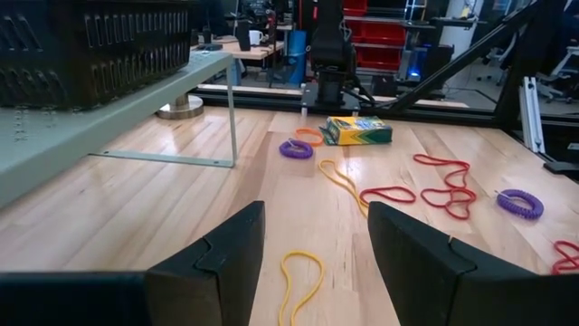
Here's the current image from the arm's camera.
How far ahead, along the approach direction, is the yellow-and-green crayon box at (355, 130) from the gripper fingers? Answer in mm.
The forward distance from the fingertips along the approach axis to the yellow-and-green crayon box at (355, 130) is 387 mm.
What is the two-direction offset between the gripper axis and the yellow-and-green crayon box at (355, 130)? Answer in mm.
In the gripper's own frame, pointing the fingers straight at the yellow-and-green crayon box at (355, 130) calls for a shift of 94 mm to the right and 58 mm down.
